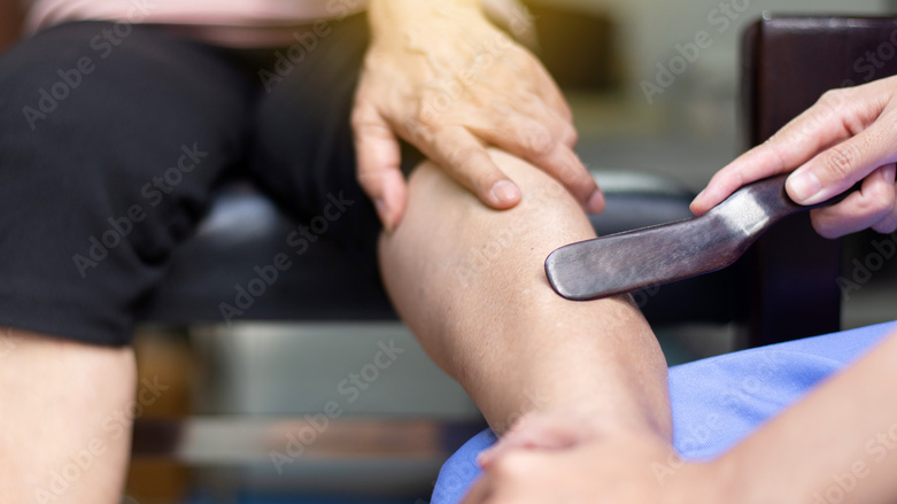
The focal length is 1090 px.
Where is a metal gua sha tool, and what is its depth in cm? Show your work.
Pixel: (672, 245)
Edge pixels: (553, 286), (842, 196)
Apparent span = √((842 - 553)² + (286 - 196)²) = 303 px
Actual span ≈ 15.2 cm
Depth = focal length · actual span / apparent span = 1090 · 15.2 / 303 = 54.7 cm
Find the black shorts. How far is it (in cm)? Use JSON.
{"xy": [126, 161], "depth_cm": 65.9}
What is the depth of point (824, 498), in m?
0.409
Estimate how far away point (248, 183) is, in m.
0.798
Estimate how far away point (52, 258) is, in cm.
62.0
